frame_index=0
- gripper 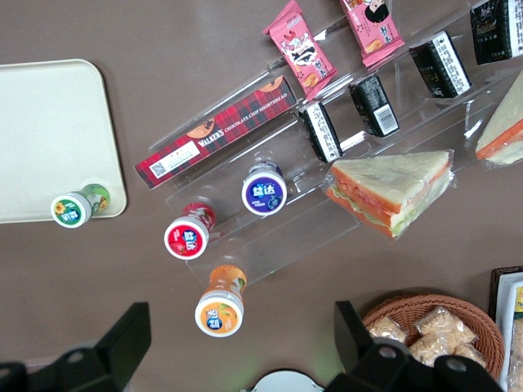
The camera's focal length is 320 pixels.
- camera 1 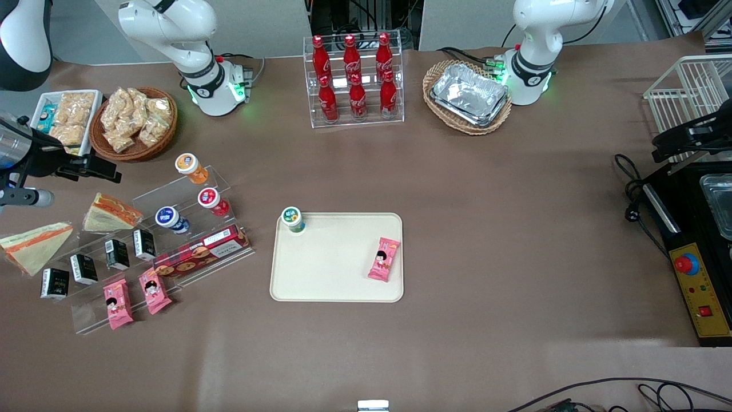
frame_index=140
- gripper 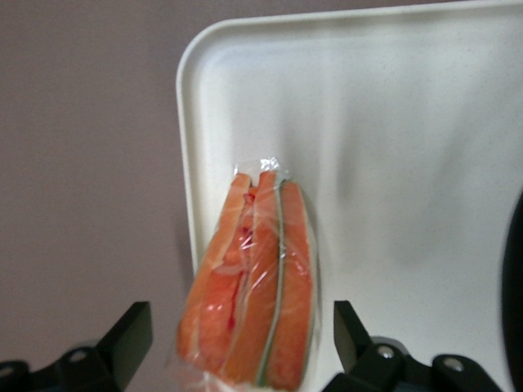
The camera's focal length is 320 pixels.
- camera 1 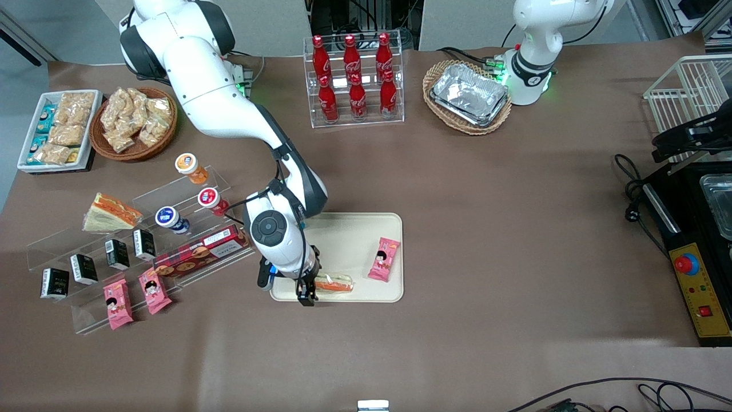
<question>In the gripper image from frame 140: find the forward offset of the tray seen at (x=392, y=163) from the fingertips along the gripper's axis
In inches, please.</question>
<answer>Approximately 1.3 in.</answer>
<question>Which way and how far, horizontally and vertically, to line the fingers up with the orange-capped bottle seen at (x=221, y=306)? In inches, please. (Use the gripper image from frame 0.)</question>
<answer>1.6 in to the left and 3.8 in down in the gripper's own frame.</answer>
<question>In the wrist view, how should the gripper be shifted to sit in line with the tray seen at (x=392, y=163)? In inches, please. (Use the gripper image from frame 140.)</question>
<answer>Translate 3.2 in to the right and 2.7 in up.</answer>
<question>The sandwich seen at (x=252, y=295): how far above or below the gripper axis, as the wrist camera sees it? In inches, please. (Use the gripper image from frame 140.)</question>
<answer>0.7 in up in the tool frame.</answer>
